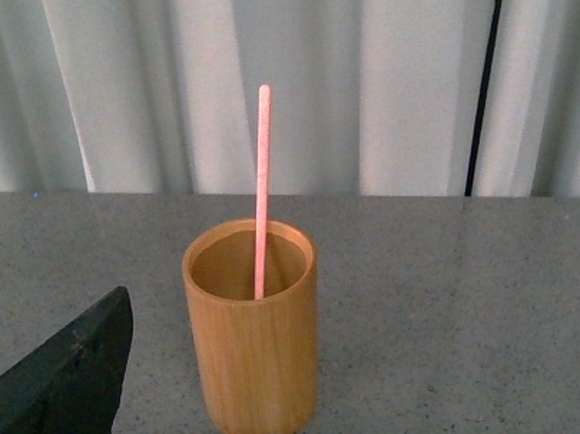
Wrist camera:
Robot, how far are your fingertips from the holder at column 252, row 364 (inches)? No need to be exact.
approx 10 inches
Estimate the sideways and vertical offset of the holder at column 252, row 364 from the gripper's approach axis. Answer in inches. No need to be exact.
To line the gripper up with the holder at column 252, row 364 in its own frame, it should move 2 inches to the left and 8 inches down.
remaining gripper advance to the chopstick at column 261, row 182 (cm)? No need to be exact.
Around 24 centimeters to go.
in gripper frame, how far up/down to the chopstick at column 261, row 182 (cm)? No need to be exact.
The TCP, moving up or down in the gripper's own frame to center on the chopstick at column 261, row 182, needs to go 12 centimeters down.
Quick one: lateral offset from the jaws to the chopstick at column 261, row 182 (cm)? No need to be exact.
For the chopstick at column 261, row 182: 4 centimeters to the left.
